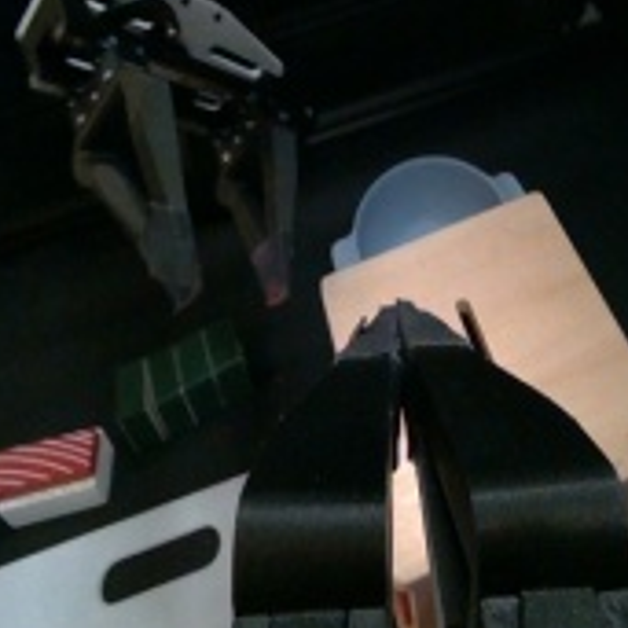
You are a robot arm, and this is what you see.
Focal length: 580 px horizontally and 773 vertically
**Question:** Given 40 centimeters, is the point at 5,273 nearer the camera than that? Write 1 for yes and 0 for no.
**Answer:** 0

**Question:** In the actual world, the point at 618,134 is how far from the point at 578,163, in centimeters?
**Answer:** approx. 5.9 centimeters

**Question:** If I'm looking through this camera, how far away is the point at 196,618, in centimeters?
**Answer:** approx. 39.1 centimeters

